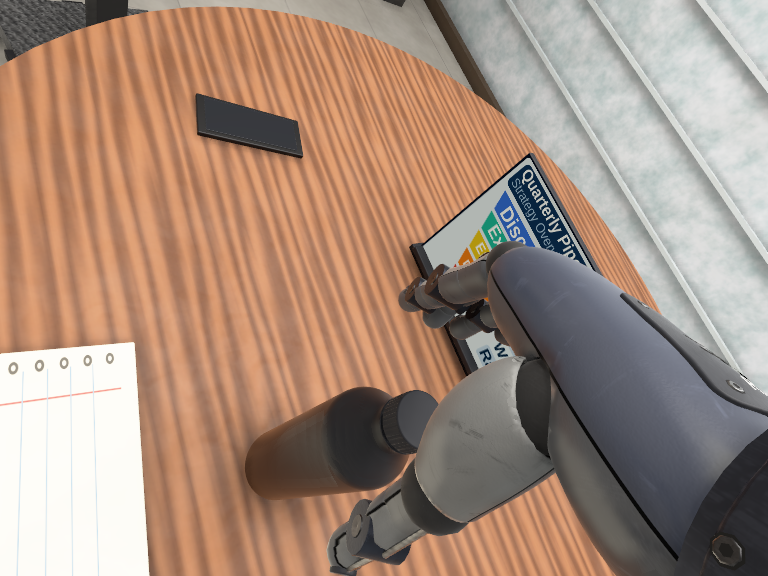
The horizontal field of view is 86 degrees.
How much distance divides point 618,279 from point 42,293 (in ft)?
3.64

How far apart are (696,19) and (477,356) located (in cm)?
226.3

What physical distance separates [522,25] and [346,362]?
2.73 meters

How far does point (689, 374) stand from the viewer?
0.250 ft

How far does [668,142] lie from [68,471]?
255.0cm

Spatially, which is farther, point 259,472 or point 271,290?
point 271,290

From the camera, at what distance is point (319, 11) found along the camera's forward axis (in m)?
2.21

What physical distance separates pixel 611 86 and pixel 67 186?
100.39 inches

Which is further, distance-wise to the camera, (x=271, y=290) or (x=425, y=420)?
(x=271, y=290)

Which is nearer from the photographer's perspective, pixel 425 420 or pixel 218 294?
pixel 425 420

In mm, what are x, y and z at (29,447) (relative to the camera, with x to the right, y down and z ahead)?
(-284, 128, 328)

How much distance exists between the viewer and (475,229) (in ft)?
1.91

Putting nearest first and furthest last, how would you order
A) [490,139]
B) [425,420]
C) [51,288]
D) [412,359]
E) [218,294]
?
[425,420]
[51,288]
[218,294]
[412,359]
[490,139]

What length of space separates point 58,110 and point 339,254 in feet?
1.20

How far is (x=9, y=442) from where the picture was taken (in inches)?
12.73

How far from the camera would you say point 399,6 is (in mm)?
2732

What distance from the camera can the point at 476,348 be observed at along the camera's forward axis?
61.5 centimetres

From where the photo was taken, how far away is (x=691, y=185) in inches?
78.75

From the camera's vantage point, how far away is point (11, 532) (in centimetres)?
30.4

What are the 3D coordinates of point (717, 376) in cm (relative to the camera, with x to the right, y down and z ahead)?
(6.2, 1.6, 7.6)

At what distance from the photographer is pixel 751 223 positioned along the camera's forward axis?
1.85 m

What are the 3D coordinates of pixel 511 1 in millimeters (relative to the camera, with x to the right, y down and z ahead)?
(784, -1762, 2523)

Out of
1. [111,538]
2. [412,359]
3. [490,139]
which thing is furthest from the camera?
[490,139]
